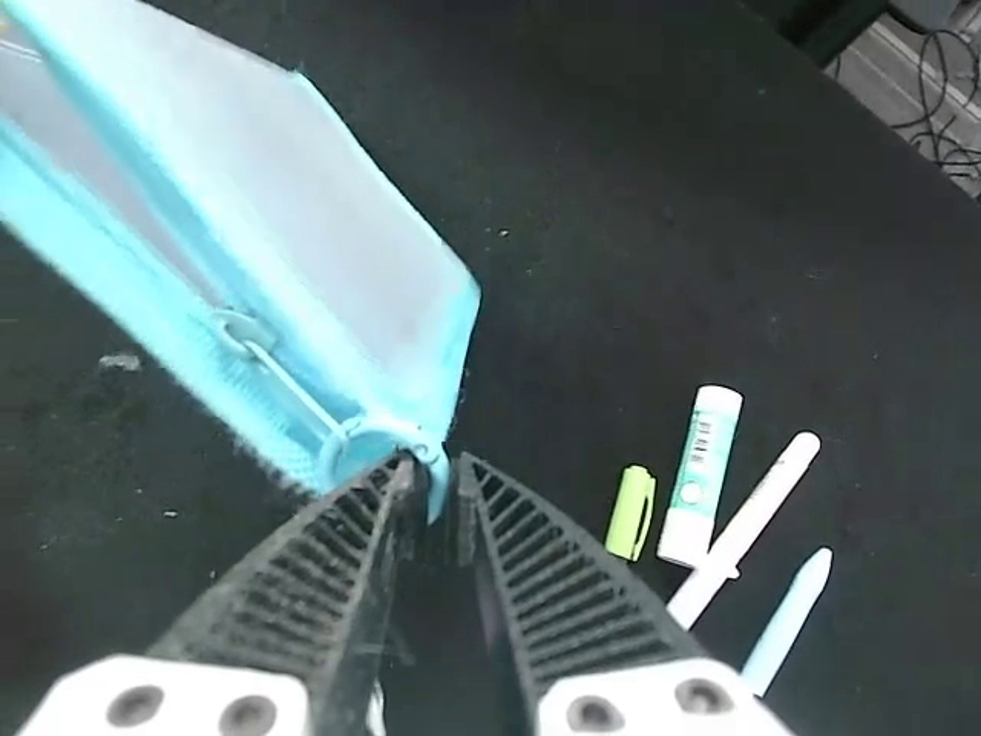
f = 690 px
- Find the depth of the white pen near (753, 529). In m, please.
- 0.31 metres
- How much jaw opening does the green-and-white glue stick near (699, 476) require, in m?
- 0.02 metres
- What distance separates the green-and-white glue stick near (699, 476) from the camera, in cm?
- 31 centimetres
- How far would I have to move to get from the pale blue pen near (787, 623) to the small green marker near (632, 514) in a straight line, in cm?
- 8 centimetres
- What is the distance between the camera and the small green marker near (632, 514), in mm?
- 309 millimetres
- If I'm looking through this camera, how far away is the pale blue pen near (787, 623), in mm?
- 309 millimetres
